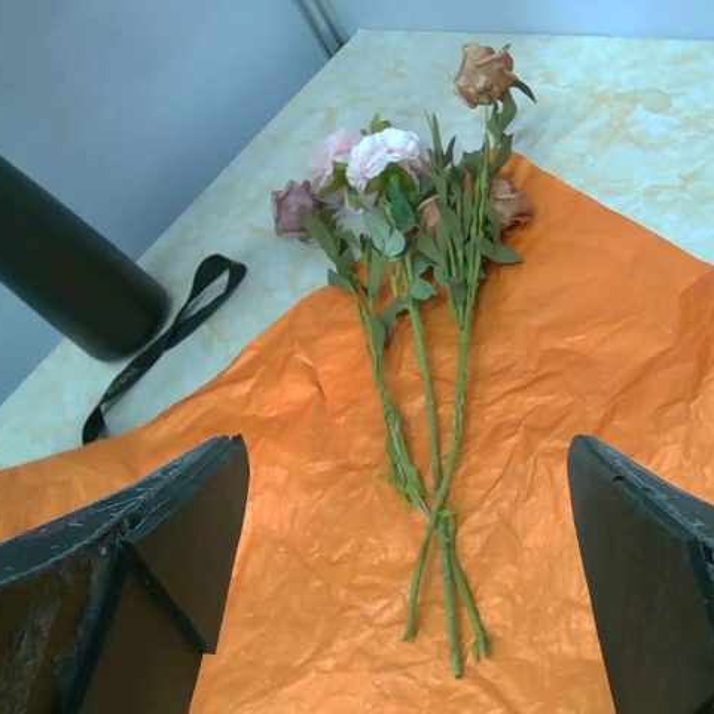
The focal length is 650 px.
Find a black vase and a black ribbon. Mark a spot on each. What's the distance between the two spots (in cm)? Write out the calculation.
Black vase: pixel (27, 238), depth ≈ 53.2 cm
Black ribbon: pixel (216, 264), depth ≈ 63.1 cm
Difference in the image plane ≈ 12.8 cm
Depth difference = 63.1 − 53.2 = 9.9 cm
Distance = √(difference in the image plane² + depth difference²) = √(12.8² + 9.9²) = 16.2 cm
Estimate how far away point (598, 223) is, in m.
0.483
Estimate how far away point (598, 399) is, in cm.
39.4
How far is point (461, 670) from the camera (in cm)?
34.3
